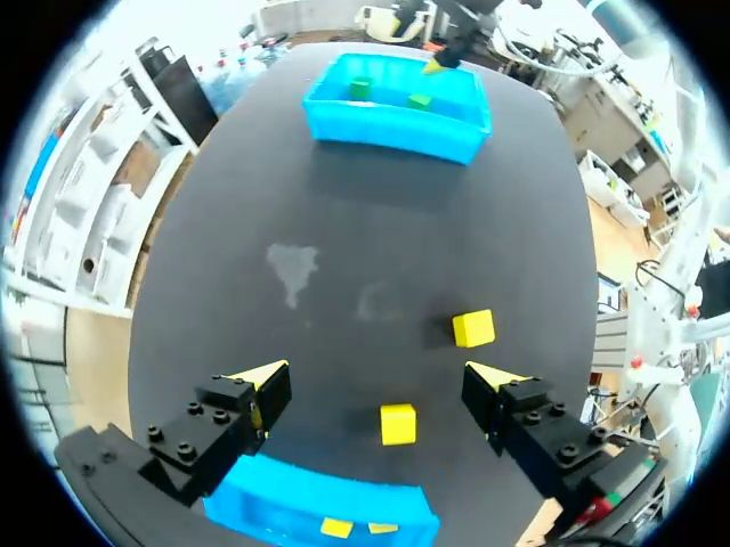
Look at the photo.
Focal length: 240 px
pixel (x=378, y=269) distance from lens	9.8 inches.
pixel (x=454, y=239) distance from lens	10.2 inches.
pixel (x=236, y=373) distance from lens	8.5 inches.
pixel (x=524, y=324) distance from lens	9.4 inches.
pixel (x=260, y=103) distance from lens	12.3 inches.
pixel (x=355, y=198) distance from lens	10.5 inches.
